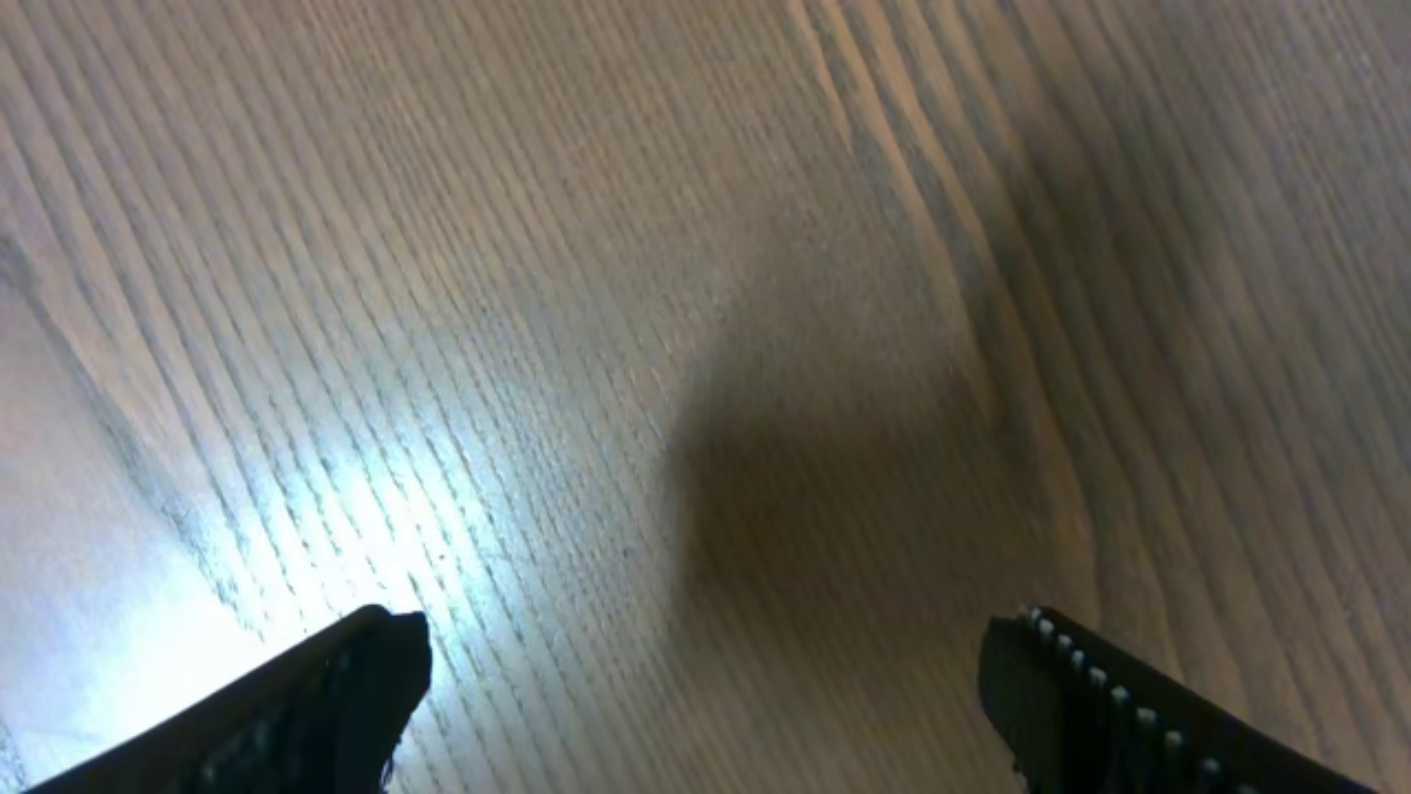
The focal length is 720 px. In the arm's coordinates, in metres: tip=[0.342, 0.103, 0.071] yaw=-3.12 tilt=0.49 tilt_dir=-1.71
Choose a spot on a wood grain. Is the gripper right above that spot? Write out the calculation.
Wood grain: pixel (708, 340)
Spot straight below the gripper: (678, 541)
Offset right in the image ≈ 0.007 m
Offset up in the image ≈ 0.050 m
Image right, in the arm's axes = (cos(yaw), sin(yaw)) = (cos(-3.12), sin(-3.12)) = (-1.000, -0.022)
Image up, in the arm's axes = (-sin(yaw), cos(yaw)) = (0.022, -1.000)
Move = offset right × image right + offset up × image up = 0.007 × (-1.000, -0.022) + 0.050 × (0.022, -1.000) = (-0.006, -0.050) m
Target = tip + move = (0.342, 0.103) + (-0.006, -0.050) = (0.336, 0.053) m
Distance to move = √((-0.006)² + (-0.050)²) = 0.050 m
Lined up (within 0.02 m)? 0.050 ≥ 0.02, so no
